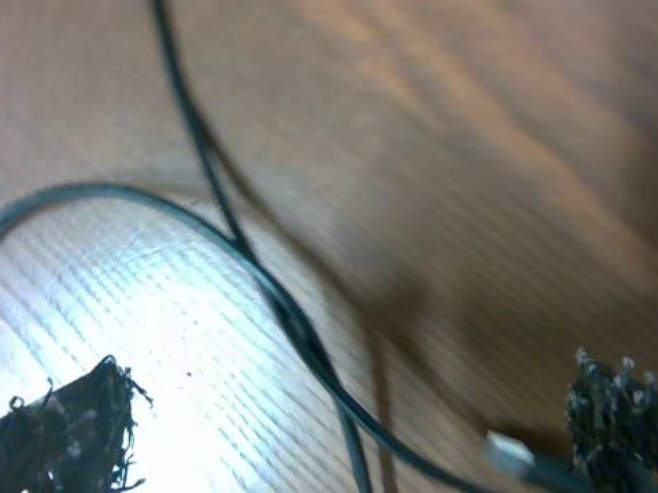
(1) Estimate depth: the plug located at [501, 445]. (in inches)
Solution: 6.1
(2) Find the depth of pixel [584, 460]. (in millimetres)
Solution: 85
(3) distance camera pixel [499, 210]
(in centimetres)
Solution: 15.9
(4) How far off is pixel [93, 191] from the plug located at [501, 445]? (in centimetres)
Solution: 18.1
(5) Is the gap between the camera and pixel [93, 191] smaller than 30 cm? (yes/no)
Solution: yes
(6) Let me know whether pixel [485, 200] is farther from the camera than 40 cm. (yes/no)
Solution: no
